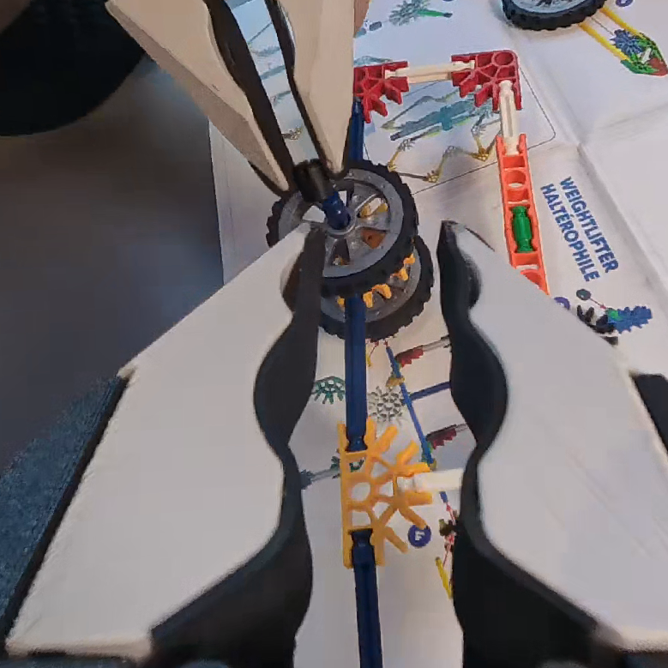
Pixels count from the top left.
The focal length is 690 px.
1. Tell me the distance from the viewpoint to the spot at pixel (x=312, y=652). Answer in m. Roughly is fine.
0.19 metres.
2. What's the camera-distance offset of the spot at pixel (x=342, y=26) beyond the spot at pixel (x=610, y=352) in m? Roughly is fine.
The spot at pixel (x=342, y=26) is 0.07 metres farther back.
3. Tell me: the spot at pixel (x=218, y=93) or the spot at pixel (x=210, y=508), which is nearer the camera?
The nearer one is the spot at pixel (x=210, y=508).
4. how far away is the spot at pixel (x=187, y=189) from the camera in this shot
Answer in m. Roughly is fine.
Approximately 0.31 metres.
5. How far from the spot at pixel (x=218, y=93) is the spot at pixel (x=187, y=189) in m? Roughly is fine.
I get 0.14 metres.
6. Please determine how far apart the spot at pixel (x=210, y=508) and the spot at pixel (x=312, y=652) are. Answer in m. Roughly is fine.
That's roughly 0.13 metres.
